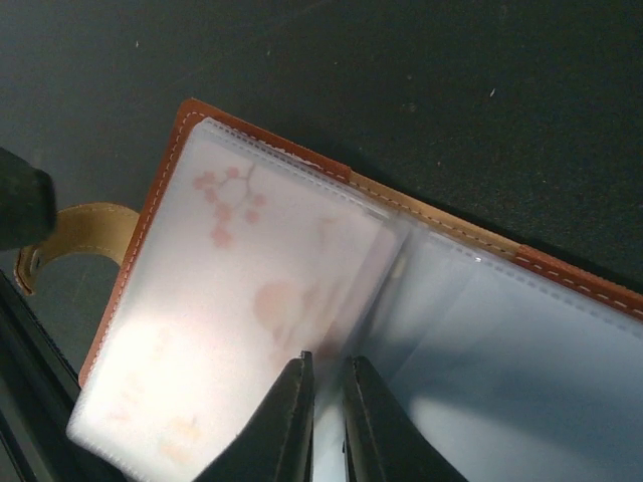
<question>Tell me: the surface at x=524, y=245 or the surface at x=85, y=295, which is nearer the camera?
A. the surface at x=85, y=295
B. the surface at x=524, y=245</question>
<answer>B</answer>
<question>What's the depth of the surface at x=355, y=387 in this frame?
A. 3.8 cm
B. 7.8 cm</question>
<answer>B</answer>
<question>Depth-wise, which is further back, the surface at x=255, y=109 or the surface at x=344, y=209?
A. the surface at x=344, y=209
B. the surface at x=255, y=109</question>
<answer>B</answer>
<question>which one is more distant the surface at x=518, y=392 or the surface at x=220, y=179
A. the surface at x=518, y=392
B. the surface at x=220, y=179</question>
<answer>B</answer>
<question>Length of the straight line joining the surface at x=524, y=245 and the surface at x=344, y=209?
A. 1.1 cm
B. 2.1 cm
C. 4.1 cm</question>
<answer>C</answer>
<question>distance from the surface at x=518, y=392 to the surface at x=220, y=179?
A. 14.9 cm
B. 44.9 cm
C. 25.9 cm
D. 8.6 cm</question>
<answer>D</answer>
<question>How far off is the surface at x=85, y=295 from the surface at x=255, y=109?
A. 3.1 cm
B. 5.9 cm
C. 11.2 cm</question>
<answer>C</answer>
